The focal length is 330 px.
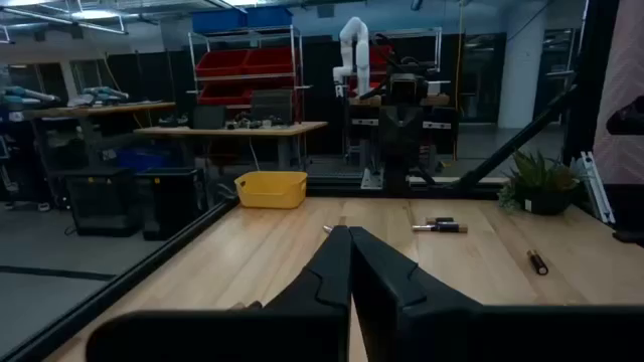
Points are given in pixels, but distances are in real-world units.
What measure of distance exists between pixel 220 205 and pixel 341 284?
677 millimetres

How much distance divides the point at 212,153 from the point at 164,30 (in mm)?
1919

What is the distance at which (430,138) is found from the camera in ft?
1.890

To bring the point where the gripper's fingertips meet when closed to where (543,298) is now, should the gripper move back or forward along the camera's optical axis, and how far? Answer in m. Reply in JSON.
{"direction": "forward", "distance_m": 0.275}

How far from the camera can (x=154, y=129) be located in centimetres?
309.9

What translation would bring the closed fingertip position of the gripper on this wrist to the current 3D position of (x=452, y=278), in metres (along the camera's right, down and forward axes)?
(0.161, 0.107, 0.324)

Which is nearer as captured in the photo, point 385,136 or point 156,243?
point 385,136

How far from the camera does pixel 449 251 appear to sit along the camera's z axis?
50.0cm

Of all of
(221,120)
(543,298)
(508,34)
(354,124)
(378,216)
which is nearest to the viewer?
(543,298)

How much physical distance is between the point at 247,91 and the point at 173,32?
1522 mm

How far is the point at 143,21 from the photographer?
13.525 ft

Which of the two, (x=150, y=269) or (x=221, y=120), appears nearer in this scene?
(x=150, y=269)

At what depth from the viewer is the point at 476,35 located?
4.144 m

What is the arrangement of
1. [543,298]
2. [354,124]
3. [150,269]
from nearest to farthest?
[543,298]
[150,269]
[354,124]

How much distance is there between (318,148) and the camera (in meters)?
3.821

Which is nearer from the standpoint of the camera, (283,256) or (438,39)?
(283,256)

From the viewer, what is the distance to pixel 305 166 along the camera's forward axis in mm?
3768

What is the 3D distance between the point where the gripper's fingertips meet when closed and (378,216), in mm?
553

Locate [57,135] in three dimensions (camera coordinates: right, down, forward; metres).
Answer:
(-2.575, -0.471, 3.116)

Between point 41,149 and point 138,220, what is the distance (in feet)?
4.296

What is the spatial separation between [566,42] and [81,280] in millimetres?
5549

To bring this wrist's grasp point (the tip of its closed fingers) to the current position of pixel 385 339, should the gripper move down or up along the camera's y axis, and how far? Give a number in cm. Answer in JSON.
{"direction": "down", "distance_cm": 1.7}

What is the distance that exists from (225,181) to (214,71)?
3.919 ft

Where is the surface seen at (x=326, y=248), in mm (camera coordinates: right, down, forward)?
(1, 17, 86)

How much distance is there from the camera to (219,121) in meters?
2.889

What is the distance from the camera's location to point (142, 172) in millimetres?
2427

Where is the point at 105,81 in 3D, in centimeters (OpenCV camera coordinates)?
(-286.9, -133.7, 422.7)
